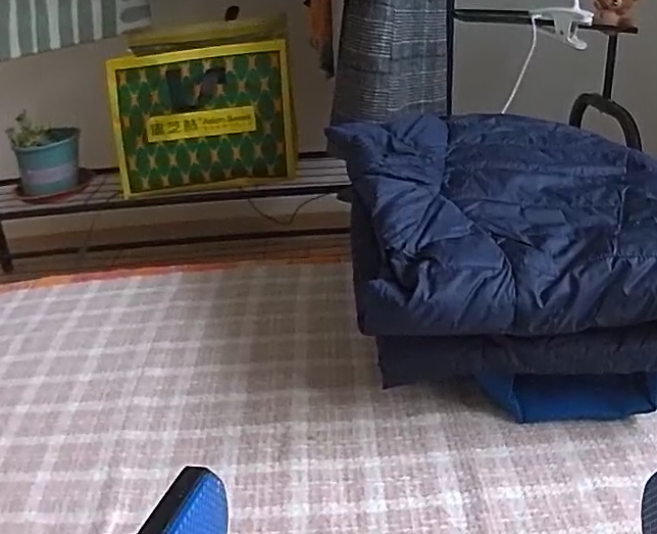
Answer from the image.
Tell me how far into the scene pixel (633, 14) sits, measured from the camera. Measure in inches. Tell me briefly.
39.8 in from the camera.

Need the closer of pixel (218, 1) and pixel (307, 307) to the camera. Tell me briefly.
Pixel (307, 307) is the nearer one.

So how far away from us is pixel (358, 154) in this picture? Measure in inches. Tell me briefly.
Around 19.9 in.

Compute the norm of the vector from pixel (358, 154) to pixel (218, 1). Measure in inches. Tell me briefly.
It comes to 32.2 in.

Find the depth of pixel (452, 149). Measure in inches. Tell me briefly.
It's about 20.9 in away.

What's the depth to pixel (564, 388)? Measure in inches. Tell me briefly.
Roughly 15.6 in.

